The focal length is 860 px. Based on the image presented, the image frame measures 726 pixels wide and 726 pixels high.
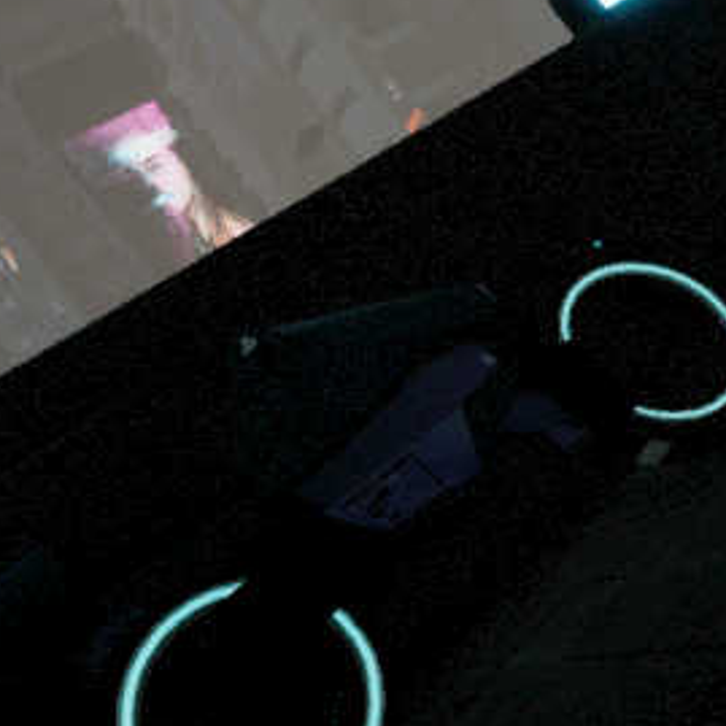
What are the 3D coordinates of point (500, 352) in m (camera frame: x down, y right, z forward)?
(-0.03, 0.67, 4.05)

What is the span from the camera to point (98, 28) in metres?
62.3

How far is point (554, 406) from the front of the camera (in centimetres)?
334

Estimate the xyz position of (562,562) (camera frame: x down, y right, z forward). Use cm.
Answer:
(86, 87, 354)

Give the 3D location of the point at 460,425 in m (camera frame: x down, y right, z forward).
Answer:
(0.24, 0.37, 3.09)

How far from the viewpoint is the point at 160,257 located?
81619mm

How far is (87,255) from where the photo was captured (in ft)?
206

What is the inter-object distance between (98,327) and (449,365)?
4.77 feet

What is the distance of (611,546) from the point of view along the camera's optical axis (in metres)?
3.25

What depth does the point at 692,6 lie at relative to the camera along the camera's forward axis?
218 inches

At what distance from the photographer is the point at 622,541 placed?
321 centimetres

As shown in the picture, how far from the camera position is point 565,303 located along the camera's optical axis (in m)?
3.59

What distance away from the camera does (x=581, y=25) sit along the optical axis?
5.29 meters
